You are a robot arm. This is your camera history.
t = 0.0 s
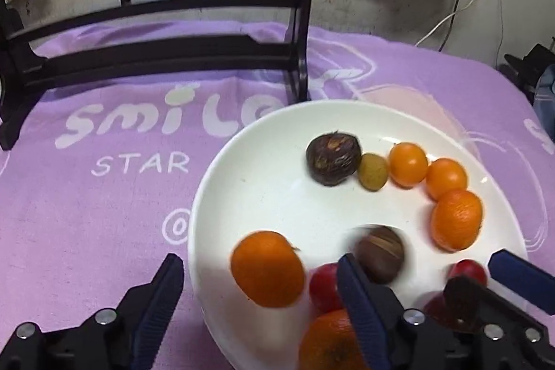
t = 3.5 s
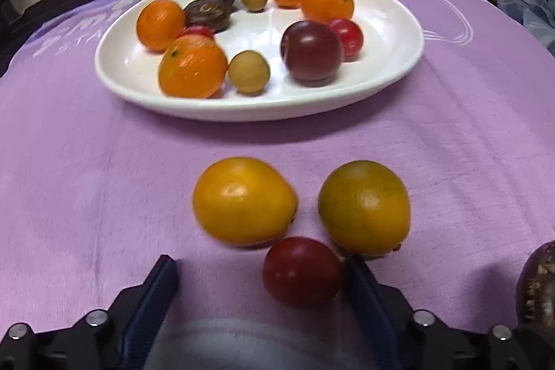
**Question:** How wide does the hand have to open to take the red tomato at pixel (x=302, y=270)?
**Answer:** Roughly 3.0 cm

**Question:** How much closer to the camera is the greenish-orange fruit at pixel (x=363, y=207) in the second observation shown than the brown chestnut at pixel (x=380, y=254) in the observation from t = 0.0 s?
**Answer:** 5.5 cm

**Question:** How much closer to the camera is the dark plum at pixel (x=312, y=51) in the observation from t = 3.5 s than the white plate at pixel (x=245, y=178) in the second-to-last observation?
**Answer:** 5.5 cm

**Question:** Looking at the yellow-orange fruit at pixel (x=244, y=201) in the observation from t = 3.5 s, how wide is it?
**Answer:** Roughly 4.0 cm

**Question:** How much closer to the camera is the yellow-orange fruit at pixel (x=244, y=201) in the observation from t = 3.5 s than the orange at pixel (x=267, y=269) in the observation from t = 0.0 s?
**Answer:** 4.9 cm

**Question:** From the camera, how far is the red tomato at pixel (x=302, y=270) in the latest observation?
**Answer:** Roughly 10.0 cm

